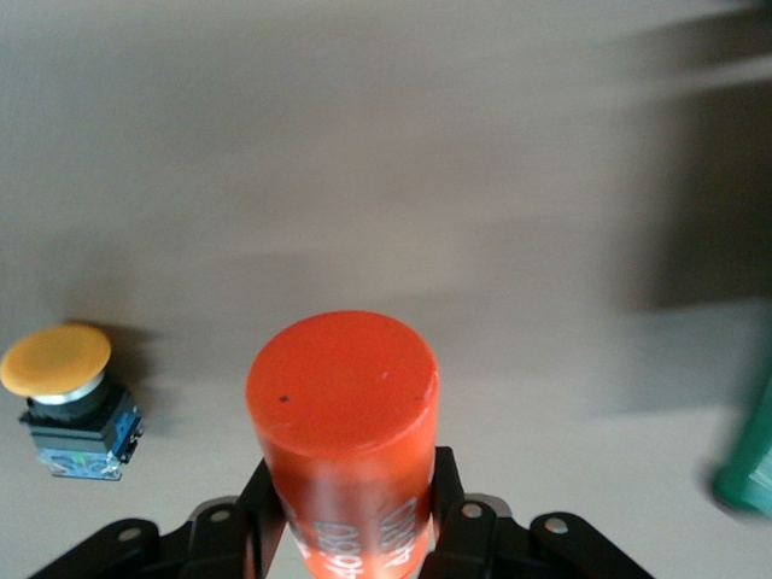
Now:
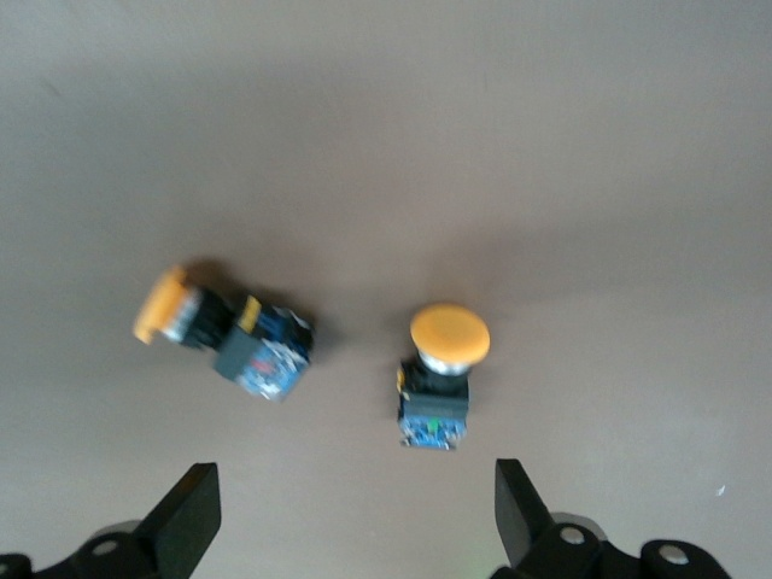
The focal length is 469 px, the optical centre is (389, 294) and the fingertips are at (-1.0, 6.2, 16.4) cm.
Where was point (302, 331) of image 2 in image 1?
out of view
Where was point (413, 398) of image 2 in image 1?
[34, 431]
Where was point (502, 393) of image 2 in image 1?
[189, 414]
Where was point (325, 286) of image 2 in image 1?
out of view
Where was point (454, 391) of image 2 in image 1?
[83, 422]
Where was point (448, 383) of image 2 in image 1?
[71, 414]
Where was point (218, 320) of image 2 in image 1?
out of view
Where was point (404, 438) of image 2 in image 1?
[57, 471]
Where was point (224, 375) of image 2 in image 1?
out of view
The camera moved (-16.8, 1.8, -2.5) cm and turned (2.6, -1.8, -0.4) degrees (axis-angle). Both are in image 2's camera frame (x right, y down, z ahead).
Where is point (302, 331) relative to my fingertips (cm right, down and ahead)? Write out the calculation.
Match in image 1: out of view, so can't triangulate
Depth by eye: about 24.4 cm
Right of the camera = (x - centre x) * depth / focal length = (302 - 389) * 24.4 / 469 = -4.5 cm
Down from the camera = (y - centre y) * depth / focal length = (331 - 294) * 24.4 / 469 = 1.9 cm
Offset = (right, down, depth) - fingertips = (-4.5, 1.9, 24.4) - (-1.0, 6.2, 16.4) = (-3.5, -4.3, 8.0) cm
Would closing now pinch that exact spot? no
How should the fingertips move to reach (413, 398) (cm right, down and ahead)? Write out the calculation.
Match in image 1: (34, 431)
Lens distortion: small
Corrected for the turn = (34, 431) rotated by (-2.6, 1.8, 0.4) degrees = (51, 449)
Disparity in x = 51 - 413 = -362 px
Pixels from centre = 51 - 389 = -338 px
Depth = (focal length * move right - pixels from centre * move ahead) / disparity = (469 * (-16.8) - (-338) * (-2.5)) / (-362) = (-7879.2 - 845) / (-362) = -8724.2 / (-362) = 24.1 cm
Right of the camera = (x - centre x) * depth / focal length = (413 - 389) * 24.1 / 469 = 1.2 cm
Down from the camera = (y - centre y) * depth / focal length = (398 - 294) * 24.1 / 469 = 5.3 cm
Offset = (right, down, depth) - fingertips = (1.2, 5.3, 24.1) - (-1.0, 6.2, 16.4) = (2.2, -0.9, 7.7) cm
Would closing now pinch that exact spot? no
